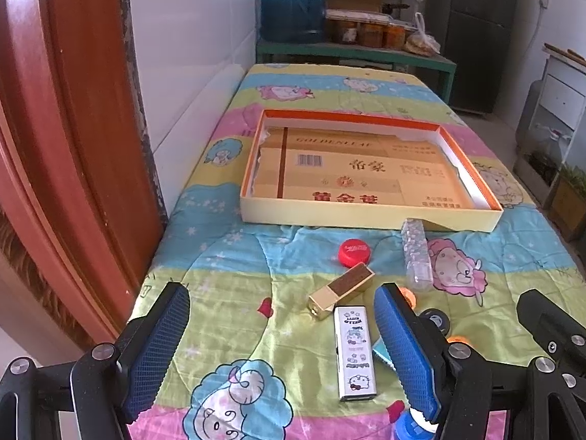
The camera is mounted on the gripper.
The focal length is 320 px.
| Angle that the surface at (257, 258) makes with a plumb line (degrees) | 90° |
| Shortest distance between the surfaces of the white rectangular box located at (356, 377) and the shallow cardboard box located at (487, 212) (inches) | 4.0 in |
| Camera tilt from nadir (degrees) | 48° |
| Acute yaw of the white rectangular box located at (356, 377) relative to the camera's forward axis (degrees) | 2° |
